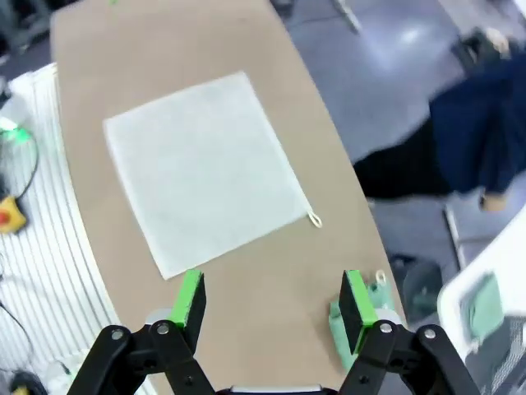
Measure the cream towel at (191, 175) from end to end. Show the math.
Real size ≈ 34.1 cm
Opposite edges: (129, 202), (278, 139)
Size in the image = sqrt((278 - 129)^2 + (202 - 139)^2) = 162 px
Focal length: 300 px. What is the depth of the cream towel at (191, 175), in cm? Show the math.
Distance from the camera = focal length * real size / size in the image = 300 * 34.1 / 162 = 63.1 cm
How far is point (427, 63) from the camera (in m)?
2.058
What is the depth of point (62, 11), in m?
0.567
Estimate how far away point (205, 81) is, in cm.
62.6
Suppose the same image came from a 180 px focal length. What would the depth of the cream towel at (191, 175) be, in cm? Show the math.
Distance from the camera = focal length * real size / size in the image = 180 * 34.1 / 162 = 37.9 cm
